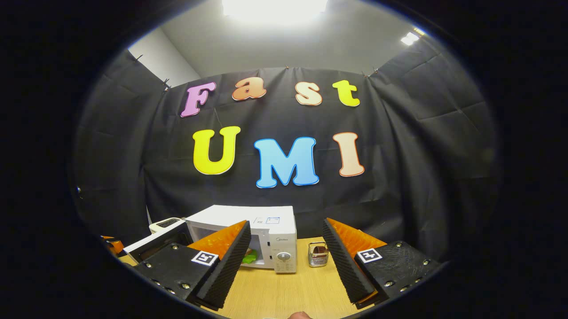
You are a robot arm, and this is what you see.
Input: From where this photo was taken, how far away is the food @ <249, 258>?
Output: Roughly 0.408 m from the viewpoint.
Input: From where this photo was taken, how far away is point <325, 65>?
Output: Roughly 1.832 m from the viewpoint.
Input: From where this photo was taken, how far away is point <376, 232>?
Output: Roughly 0.665 m from the viewpoint.
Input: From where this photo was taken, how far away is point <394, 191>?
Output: Roughly 0.695 m from the viewpoint.
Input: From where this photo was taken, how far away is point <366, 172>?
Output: Roughly 0.776 m from the viewpoint.
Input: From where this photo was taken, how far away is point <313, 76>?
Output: Roughly 0.892 m from the viewpoint.
